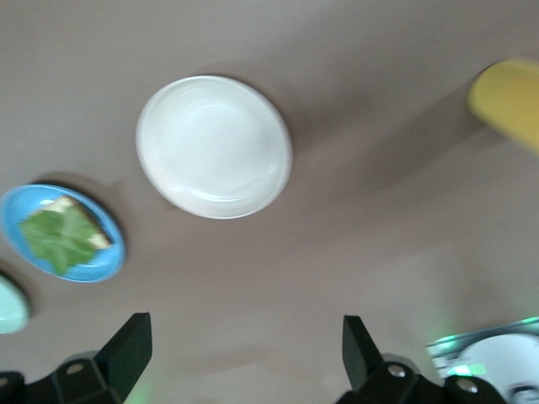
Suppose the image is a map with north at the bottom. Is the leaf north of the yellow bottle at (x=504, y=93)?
Yes.
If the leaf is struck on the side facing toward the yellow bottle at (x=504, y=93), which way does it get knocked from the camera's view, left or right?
Left.
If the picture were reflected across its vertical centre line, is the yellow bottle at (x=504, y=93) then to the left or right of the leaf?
Left.
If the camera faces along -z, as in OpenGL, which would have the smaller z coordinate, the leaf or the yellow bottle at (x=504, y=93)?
The leaf.
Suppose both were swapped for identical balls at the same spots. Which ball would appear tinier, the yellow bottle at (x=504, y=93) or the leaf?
The leaf.
